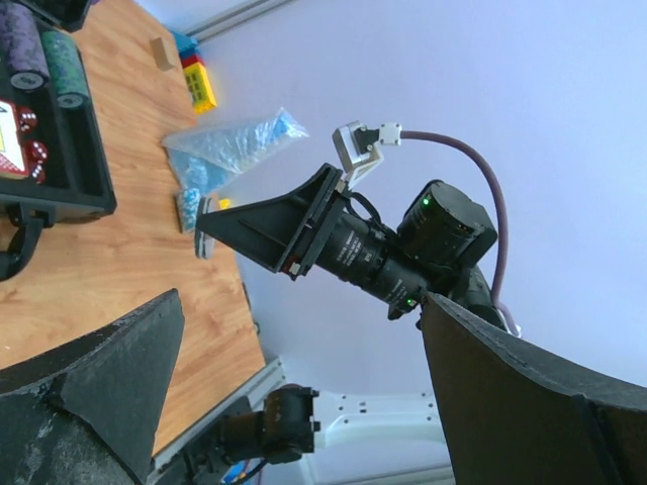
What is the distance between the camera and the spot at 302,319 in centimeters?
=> 92.3 cm
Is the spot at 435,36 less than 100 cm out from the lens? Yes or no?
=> yes
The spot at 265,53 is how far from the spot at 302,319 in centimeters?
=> 57.4 cm
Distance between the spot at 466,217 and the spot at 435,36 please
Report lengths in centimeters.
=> 63.3 cm
